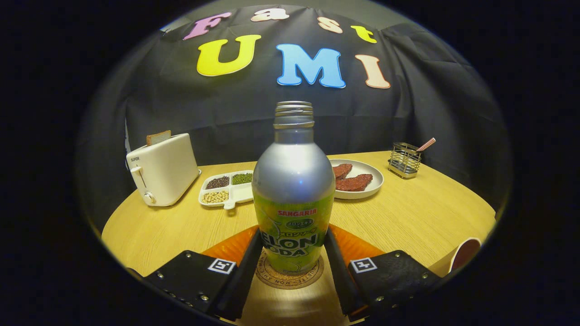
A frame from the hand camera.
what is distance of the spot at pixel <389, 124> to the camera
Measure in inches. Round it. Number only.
27
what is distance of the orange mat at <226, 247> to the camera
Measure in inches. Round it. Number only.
4
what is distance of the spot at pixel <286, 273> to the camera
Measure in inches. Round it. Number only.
5
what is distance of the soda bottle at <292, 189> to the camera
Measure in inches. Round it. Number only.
3
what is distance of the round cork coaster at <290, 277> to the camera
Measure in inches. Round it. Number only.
5
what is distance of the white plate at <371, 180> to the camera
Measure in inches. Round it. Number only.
13
